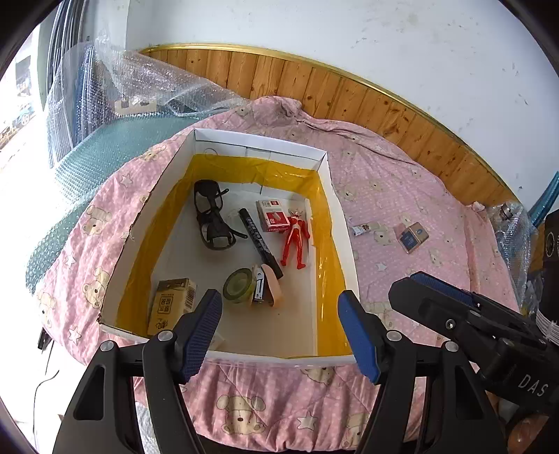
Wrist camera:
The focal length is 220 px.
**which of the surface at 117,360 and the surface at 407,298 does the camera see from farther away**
The surface at 407,298.

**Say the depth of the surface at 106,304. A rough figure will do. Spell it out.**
Thirteen centimetres.

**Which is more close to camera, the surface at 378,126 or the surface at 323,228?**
The surface at 323,228.

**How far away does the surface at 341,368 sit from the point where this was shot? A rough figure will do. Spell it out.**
Twenty-five centimetres.

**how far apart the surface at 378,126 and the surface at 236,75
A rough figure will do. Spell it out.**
Fifty-two centimetres.

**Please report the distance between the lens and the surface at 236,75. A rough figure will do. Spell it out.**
Fifty-seven centimetres.

